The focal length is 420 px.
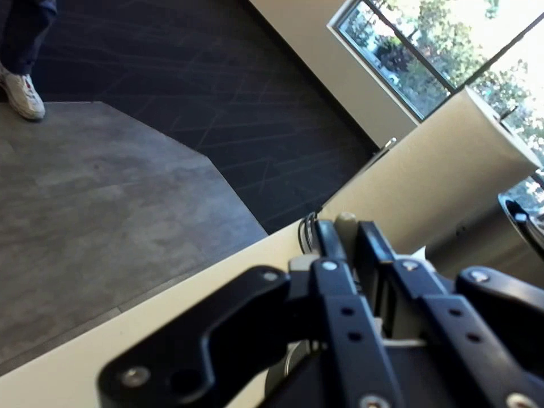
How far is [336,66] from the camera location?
11.959 ft

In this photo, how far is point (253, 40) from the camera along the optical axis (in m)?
3.63

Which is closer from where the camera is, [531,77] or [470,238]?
[470,238]

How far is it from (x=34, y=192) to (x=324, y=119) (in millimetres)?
2552

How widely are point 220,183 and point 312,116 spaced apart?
61.30 inches

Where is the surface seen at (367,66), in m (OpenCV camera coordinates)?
(0.810, -1.174, 3.546)

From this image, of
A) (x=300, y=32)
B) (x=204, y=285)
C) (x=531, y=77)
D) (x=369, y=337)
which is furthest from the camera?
(x=300, y=32)

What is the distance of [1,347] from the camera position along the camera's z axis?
3.544 feet

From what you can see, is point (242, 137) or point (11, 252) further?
point (242, 137)

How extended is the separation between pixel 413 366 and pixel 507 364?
0.02 m

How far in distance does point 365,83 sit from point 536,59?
1229 millimetres

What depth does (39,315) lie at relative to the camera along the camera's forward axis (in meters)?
1.18

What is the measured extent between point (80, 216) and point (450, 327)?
1.56 meters

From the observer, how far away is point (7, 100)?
5.208 ft

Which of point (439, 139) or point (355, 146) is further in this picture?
point (355, 146)

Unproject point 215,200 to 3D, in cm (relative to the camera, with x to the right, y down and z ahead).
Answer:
(-27.3, -1.5, 198.7)

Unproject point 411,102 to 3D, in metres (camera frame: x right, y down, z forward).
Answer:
(1.151, -0.838, 3.458)

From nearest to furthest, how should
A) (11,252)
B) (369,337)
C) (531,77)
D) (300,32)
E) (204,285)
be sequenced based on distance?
(369,337) → (204,285) → (11,252) → (531,77) → (300,32)

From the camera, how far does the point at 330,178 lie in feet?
9.56

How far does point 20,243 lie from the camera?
50.19 inches

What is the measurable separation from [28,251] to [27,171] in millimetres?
328

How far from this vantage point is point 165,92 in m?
2.28

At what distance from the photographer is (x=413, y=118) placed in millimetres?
3446
